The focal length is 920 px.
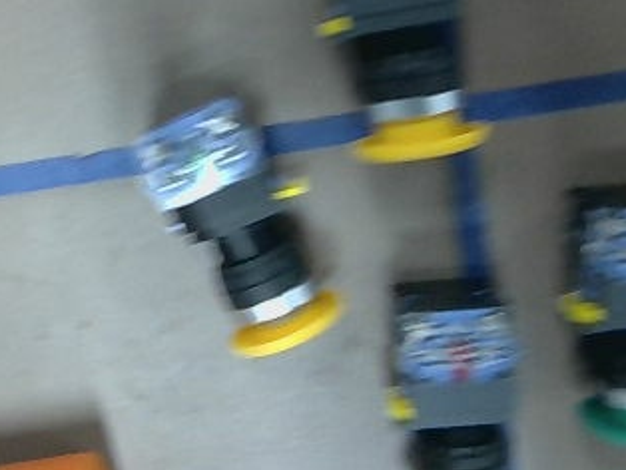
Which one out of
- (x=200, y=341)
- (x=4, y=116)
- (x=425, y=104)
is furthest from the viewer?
(x=200, y=341)

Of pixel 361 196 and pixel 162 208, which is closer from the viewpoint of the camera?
pixel 162 208

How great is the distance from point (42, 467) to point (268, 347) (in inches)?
3.48

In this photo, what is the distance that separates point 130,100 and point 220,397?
107 mm

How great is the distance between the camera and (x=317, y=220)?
1.007 feet

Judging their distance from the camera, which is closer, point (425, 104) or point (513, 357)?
point (425, 104)

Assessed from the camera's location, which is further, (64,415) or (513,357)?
(64,415)

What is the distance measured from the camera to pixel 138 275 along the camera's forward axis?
307mm

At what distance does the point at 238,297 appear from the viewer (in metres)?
0.28

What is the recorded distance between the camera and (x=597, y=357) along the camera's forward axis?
0.997 feet

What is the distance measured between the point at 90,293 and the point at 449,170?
0.13 m

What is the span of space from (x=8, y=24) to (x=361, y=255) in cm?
13.7

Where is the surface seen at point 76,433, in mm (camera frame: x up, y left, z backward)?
(-69, 83, -322)

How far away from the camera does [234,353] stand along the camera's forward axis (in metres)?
0.32

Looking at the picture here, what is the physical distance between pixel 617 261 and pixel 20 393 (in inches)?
7.82

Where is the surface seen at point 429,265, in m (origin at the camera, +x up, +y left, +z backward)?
(-0.010, -0.038, -0.314)

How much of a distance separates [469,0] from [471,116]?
0.119 ft

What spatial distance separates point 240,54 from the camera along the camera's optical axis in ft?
0.95

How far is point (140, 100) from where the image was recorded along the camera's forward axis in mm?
291

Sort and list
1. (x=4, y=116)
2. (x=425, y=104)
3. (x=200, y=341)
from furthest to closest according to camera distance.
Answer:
(x=200, y=341), (x=4, y=116), (x=425, y=104)

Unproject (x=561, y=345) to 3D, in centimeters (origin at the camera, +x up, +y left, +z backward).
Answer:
(-3.7, -8.3, -32.4)

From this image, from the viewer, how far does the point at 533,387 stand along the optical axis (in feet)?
1.08

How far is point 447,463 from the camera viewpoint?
30.1 centimetres
